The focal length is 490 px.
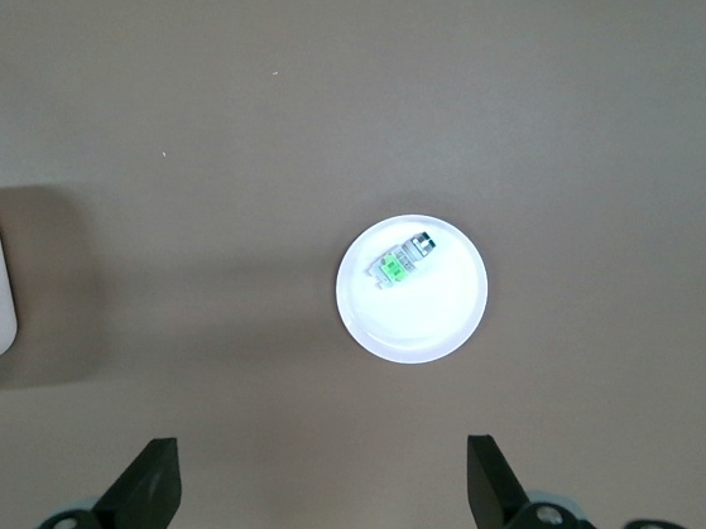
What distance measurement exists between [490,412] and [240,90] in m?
0.511

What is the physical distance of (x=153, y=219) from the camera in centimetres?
60.8

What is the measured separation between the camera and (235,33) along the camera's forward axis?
1.894 ft

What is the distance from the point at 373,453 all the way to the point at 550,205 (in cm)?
39.0

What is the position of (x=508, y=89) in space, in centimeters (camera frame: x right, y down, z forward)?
(18.5, -20.9, 58.0)

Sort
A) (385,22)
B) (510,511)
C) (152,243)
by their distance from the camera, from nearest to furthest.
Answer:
(510,511) → (385,22) → (152,243)

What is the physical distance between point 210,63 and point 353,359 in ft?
1.317

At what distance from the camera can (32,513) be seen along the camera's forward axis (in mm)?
662

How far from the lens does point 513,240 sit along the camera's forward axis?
0.603m

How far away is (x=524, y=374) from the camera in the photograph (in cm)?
62.4

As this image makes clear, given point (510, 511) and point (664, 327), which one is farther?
point (664, 327)

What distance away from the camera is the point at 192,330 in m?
0.625

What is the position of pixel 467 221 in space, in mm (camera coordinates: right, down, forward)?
(141, -53, 601)

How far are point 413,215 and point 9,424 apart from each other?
1.972 feet

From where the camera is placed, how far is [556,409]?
629mm

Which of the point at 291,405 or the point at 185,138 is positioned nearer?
the point at 185,138

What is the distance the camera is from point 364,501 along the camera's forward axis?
651mm

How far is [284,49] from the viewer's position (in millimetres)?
579

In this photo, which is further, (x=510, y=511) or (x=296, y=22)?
(x=296, y=22)

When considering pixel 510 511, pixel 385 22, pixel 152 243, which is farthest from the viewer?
pixel 152 243

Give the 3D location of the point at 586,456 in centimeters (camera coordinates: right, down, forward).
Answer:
(30.9, 25.4, 63.7)

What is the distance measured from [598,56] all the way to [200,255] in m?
0.536

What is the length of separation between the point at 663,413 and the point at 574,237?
0.264 metres
